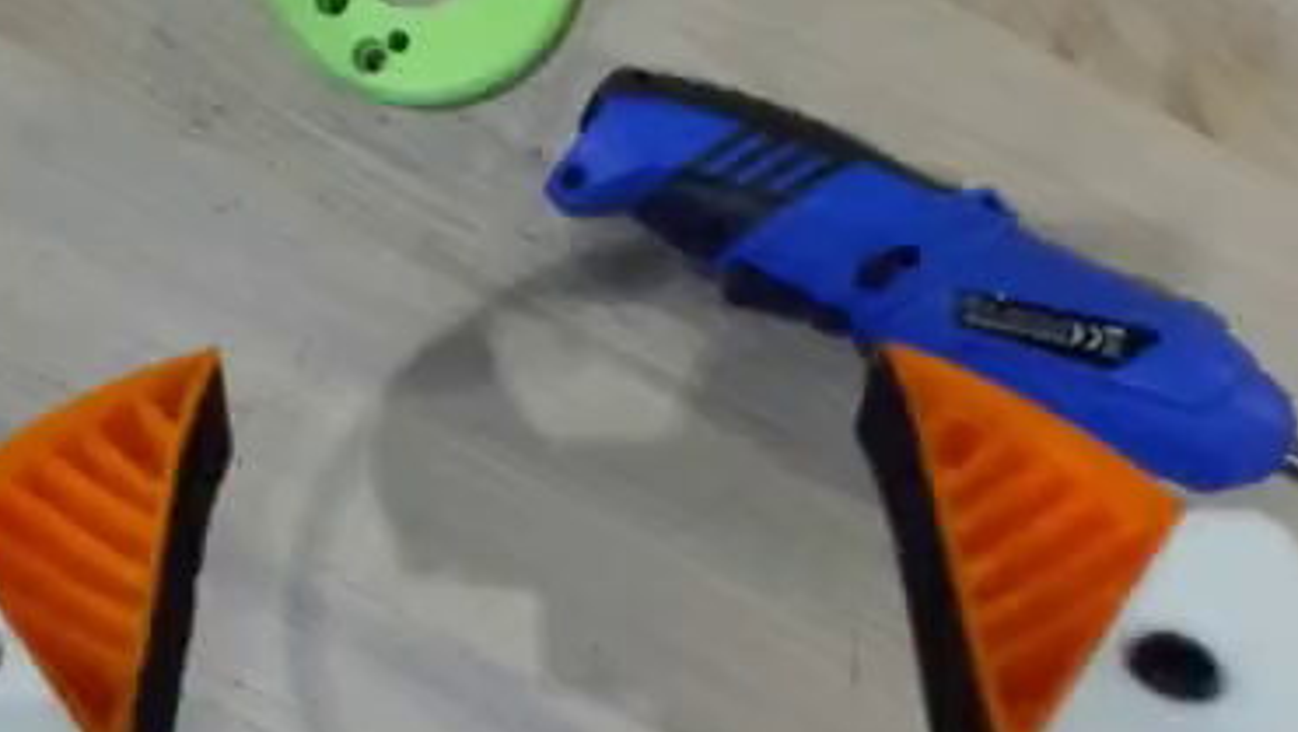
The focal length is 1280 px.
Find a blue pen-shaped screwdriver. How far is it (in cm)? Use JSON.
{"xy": [918, 320], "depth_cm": 32.5}
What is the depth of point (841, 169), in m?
0.33
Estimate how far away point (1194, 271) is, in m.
0.36
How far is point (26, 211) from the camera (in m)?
0.38
